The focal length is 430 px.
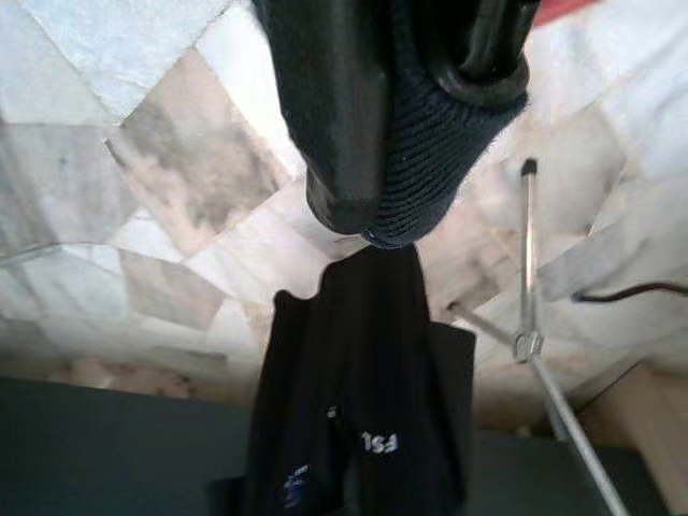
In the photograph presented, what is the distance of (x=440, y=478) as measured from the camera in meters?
0.460

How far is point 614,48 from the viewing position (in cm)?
74.5

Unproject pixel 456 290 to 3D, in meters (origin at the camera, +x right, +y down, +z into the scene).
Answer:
(0.299, 0.064, 1.166)

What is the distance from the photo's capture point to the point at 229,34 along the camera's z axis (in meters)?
0.745

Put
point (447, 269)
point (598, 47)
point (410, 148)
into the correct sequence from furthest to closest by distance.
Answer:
point (447, 269), point (598, 47), point (410, 148)

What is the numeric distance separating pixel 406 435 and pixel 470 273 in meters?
0.697

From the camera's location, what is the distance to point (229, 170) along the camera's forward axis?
3.046ft

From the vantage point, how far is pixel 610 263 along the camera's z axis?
1.092 metres

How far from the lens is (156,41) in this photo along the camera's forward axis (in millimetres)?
754

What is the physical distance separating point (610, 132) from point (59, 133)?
3.643ft

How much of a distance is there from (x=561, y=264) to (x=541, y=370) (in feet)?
1.344

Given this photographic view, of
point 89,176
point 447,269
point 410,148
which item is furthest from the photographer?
point 447,269

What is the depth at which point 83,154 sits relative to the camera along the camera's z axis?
0.910 metres

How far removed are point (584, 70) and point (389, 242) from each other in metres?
0.867

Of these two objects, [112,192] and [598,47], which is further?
[112,192]

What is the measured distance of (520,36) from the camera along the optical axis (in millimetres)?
60

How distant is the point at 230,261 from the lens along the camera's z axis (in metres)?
1.115

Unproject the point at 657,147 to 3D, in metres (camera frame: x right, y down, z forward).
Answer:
(0.633, -0.242, 0.873)

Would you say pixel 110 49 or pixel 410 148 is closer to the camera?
pixel 410 148

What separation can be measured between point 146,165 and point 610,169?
0.983m

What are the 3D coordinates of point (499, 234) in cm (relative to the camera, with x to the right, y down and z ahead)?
(36.6, -7.6, 102.8)

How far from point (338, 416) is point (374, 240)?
1.677 feet

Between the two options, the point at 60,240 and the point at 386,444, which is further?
the point at 60,240
